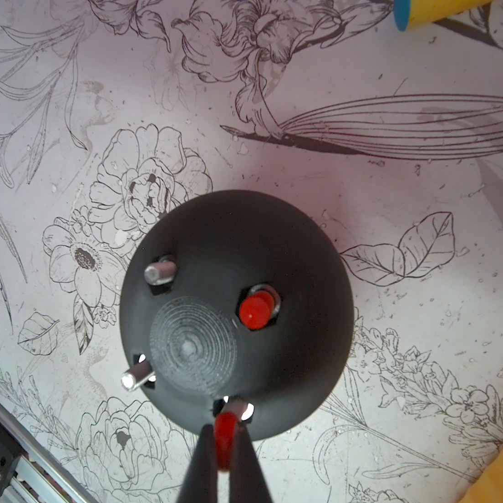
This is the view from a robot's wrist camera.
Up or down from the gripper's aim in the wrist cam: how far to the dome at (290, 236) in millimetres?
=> Up 43 millimetres.
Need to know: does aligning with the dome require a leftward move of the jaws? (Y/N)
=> N.
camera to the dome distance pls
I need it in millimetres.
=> ~124 millimetres.
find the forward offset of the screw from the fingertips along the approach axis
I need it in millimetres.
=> ~15 millimetres.
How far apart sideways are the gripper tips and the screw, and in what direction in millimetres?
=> Right 5 millimetres.
